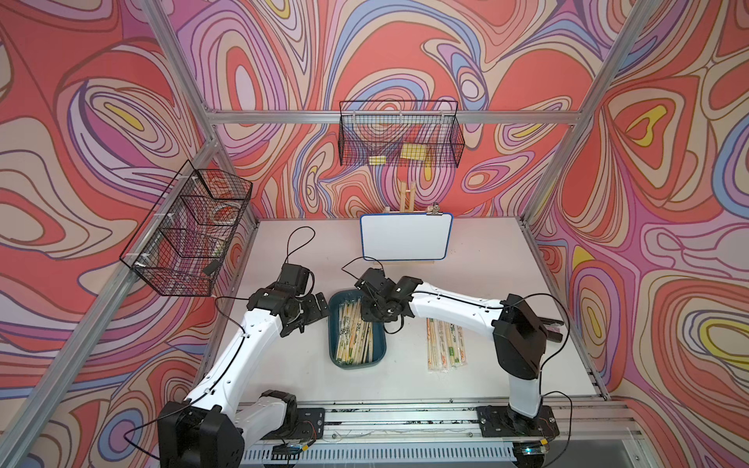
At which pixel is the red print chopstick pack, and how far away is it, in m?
(463, 356), 0.861 m
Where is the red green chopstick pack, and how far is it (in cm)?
(432, 328), 91.6 cm
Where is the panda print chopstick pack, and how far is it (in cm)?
(456, 340), 89.3 cm
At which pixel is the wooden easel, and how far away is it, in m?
(408, 208), 0.915 m
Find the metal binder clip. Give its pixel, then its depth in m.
(434, 210), 0.886 m
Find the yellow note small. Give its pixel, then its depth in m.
(380, 160), 0.843 m
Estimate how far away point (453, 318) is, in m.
0.55
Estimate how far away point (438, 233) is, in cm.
95.6
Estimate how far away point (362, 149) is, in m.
1.03
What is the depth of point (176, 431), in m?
0.39
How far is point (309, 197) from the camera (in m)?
1.18
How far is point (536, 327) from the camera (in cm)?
50.6
